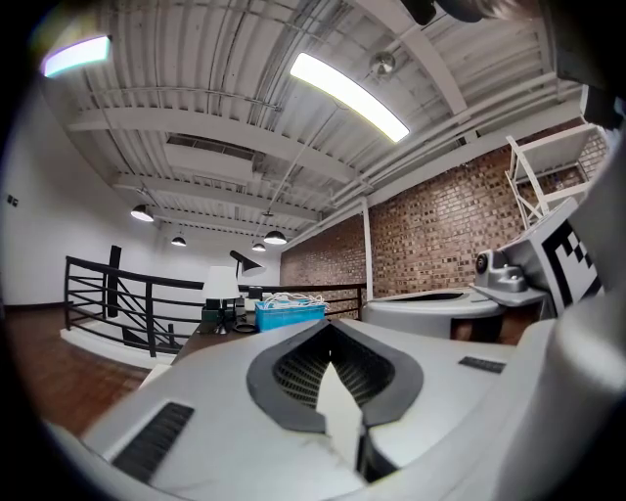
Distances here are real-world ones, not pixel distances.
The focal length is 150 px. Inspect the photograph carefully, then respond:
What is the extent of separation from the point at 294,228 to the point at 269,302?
4.29 meters

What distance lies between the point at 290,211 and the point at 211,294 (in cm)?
305.3

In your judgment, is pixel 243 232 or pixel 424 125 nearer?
pixel 424 125

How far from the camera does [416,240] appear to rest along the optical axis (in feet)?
5.84

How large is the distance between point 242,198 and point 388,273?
3.20m

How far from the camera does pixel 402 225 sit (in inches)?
77.37

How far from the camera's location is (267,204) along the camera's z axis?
3.20m

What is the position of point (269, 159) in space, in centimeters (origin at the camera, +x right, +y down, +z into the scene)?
(-81.6, -141.3, 207.6)

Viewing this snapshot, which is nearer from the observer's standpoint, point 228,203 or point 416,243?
point 416,243

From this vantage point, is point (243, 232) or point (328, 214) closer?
point (328, 214)

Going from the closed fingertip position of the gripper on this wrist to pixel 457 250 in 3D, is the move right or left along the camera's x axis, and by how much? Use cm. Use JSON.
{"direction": "right", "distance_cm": 155.4}

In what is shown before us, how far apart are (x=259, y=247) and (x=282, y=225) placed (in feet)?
3.28

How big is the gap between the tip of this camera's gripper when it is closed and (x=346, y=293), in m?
2.68

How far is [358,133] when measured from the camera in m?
1.65

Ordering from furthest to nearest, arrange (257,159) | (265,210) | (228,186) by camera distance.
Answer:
(265,210) → (228,186) → (257,159)

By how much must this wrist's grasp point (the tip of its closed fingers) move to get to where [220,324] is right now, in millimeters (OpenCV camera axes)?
(-542, 358, 537)

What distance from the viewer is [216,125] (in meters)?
1.23

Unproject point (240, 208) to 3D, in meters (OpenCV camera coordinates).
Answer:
(-2.103, -1.011, 3.510)

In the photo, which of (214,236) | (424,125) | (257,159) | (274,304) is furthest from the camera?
(214,236)

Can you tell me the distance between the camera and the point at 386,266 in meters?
2.08

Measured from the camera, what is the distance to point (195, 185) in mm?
2378

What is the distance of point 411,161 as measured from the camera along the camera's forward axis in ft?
5.28

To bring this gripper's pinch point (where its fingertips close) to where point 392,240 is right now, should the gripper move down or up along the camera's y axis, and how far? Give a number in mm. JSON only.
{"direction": "up", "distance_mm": 163}

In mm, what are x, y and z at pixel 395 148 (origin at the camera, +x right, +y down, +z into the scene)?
(1095, -1456, 1785)

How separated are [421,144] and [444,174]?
0.50 m

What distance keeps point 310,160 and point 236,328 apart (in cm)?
207.1

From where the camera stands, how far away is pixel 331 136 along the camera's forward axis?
1722 millimetres
